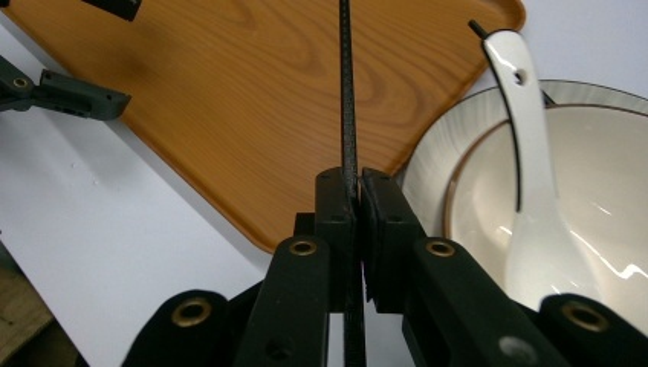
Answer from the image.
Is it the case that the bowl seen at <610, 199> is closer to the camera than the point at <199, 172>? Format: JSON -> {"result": true}
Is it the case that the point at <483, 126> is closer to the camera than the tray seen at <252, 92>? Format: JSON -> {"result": true}
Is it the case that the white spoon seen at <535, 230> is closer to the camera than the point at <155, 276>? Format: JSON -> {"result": true}
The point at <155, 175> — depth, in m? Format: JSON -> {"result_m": 0.210}
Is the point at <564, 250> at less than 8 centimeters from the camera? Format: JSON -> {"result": false}
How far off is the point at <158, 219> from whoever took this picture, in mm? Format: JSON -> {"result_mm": 197}
